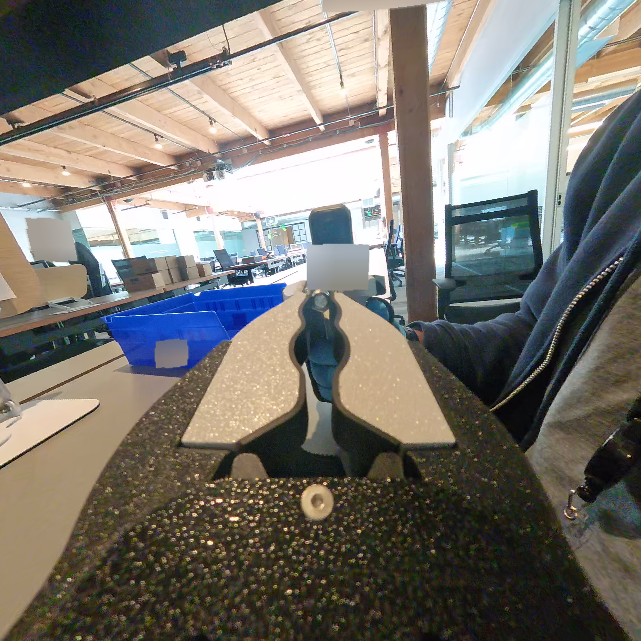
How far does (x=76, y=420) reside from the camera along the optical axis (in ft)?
1.135

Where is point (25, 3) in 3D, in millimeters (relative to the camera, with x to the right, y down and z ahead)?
(-2125, -2289, 1940)

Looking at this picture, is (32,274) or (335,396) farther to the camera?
(32,274)

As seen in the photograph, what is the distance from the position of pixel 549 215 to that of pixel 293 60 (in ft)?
12.784

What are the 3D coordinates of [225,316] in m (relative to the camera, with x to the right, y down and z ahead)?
(-0.229, -0.009, 0.646)

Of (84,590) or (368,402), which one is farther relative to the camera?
(368,402)

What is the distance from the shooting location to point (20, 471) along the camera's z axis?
0.269m

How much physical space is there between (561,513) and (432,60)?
4109 millimetres

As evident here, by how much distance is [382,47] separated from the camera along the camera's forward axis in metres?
3.454

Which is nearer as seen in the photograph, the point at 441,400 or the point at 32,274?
the point at 441,400

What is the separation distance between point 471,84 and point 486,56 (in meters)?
0.589

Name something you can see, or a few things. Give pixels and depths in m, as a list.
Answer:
- wooden post (412, 173): 1.596 m

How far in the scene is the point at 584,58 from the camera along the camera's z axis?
3.032 metres

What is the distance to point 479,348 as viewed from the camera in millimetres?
317

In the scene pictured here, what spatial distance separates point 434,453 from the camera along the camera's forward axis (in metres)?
0.061

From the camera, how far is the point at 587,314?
0.182 meters

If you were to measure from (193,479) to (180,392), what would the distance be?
26 mm

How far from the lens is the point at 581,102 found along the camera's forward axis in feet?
11.802
